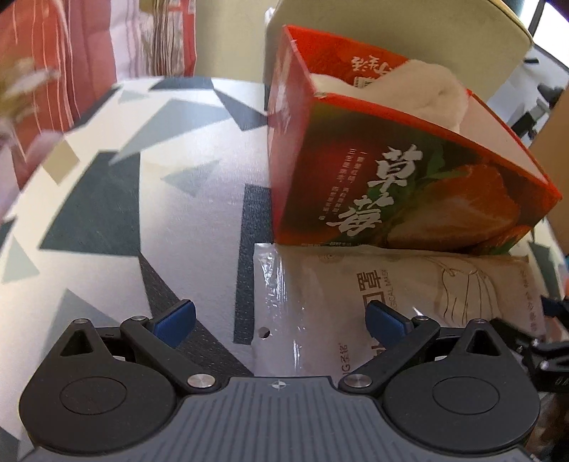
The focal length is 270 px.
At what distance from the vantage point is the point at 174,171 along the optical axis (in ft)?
0.80

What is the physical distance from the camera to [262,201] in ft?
0.79

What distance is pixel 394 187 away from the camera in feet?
0.53

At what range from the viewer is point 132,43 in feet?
1.13

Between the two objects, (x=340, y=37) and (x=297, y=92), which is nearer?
(x=297, y=92)

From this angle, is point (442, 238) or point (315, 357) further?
point (442, 238)

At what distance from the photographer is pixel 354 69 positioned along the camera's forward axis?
28.3cm

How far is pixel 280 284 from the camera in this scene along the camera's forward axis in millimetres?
193

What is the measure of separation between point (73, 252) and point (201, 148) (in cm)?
17.1

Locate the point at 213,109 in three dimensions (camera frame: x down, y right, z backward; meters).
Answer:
(-0.175, -0.090, -0.323)

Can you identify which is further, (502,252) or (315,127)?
(502,252)

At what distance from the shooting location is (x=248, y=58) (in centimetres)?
128.8

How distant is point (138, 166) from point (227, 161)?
0.311 feet

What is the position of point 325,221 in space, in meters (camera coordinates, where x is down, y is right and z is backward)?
(-0.012, 0.033, -0.190)

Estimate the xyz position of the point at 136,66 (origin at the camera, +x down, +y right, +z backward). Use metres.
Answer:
(-0.346, -0.289, -0.394)

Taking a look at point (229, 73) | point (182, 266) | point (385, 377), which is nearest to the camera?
point (385, 377)

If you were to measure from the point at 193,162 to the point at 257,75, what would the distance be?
1.44 m

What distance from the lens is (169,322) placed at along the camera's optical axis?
110 millimetres

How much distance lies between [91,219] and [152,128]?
14.8 cm

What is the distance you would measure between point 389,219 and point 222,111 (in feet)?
0.85

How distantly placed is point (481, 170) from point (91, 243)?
12.18 inches

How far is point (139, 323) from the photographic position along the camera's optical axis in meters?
0.09

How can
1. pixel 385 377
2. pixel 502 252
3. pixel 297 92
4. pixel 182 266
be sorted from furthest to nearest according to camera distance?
pixel 502 252, pixel 182 266, pixel 297 92, pixel 385 377
